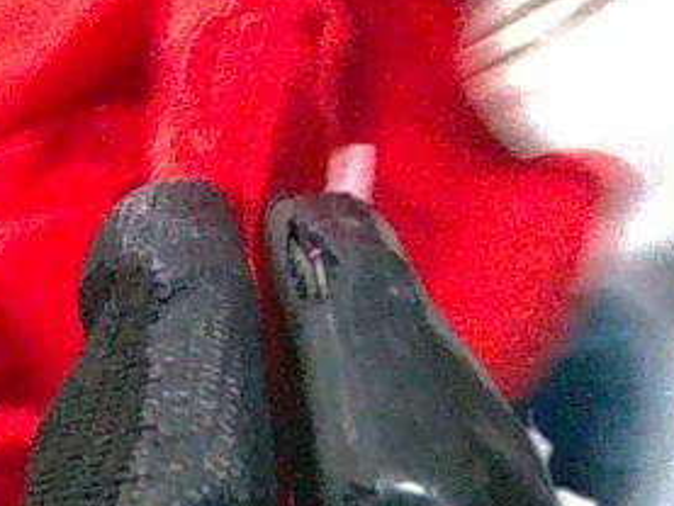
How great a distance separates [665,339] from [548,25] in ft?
0.744

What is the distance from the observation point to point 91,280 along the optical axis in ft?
0.263

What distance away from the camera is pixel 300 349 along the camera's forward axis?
71 millimetres

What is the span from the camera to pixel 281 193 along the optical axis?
100mm

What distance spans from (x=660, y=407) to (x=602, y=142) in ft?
0.477

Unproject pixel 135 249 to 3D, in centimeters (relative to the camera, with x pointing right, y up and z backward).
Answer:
(-1.6, 0.0, -7.7)

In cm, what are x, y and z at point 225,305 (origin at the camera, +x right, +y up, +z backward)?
(-0.8, -0.4, -7.1)

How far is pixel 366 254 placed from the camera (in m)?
0.079

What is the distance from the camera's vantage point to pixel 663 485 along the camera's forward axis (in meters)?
0.252

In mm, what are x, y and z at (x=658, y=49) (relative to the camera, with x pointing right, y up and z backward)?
(130, 84, -425)

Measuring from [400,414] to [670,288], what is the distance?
25.6 centimetres

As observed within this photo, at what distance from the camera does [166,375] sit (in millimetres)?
64

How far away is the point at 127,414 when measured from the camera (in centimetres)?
6.2

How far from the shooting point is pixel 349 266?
77 mm

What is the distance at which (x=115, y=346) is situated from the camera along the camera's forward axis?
68mm

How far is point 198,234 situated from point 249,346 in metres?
0.013
